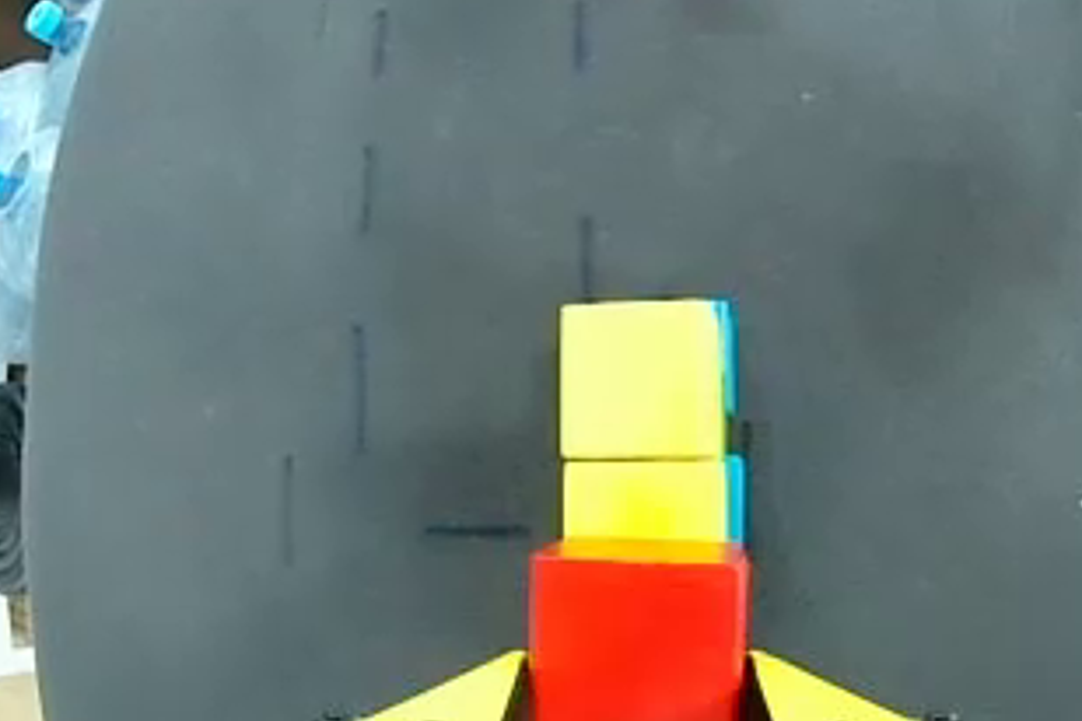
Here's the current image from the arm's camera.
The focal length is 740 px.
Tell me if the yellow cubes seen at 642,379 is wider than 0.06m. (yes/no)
no
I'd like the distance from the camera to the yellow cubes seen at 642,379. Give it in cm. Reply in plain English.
From the viewpoint of this photo, the yellow cubes seen at 642,379 is 14.2cm away.
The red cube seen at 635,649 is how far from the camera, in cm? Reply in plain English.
The red cube seen at 635,649 sits 10.8cm from the camera.
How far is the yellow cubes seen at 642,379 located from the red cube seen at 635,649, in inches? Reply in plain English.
A straight line from the yellow cubes seen at 642,379 to the red cube seen at 635,649 would be 2.1in long.
